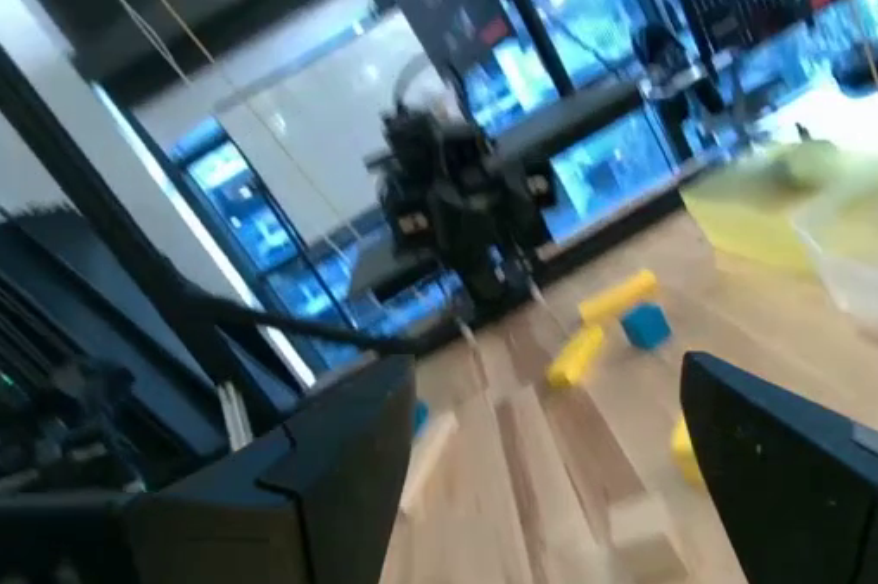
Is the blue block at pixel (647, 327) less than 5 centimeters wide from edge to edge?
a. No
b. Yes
b. Yes
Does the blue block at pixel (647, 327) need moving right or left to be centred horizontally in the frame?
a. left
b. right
a. left
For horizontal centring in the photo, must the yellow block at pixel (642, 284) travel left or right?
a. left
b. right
a. left
